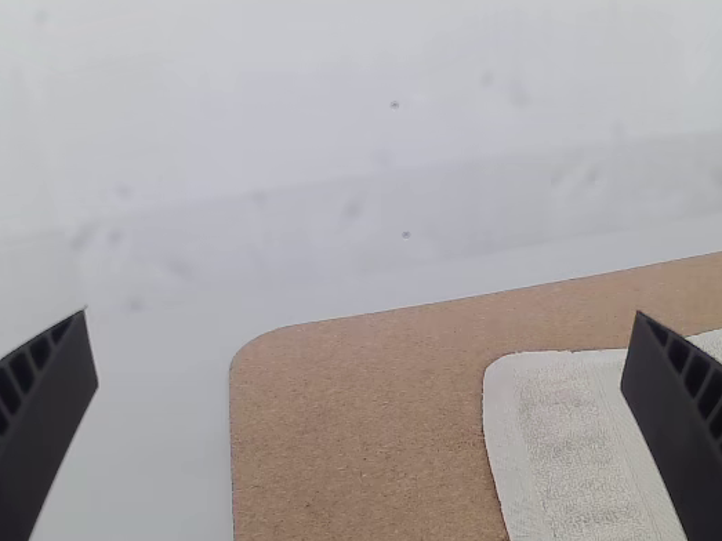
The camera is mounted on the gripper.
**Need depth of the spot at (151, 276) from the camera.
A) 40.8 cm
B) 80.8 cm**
B

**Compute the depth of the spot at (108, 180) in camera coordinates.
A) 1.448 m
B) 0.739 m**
B

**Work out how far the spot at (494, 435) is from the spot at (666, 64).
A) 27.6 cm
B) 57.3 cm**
B

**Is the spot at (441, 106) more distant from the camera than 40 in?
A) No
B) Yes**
A

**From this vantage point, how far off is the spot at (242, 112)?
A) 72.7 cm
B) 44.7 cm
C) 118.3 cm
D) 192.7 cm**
A

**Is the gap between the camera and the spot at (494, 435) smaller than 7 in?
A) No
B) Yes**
A

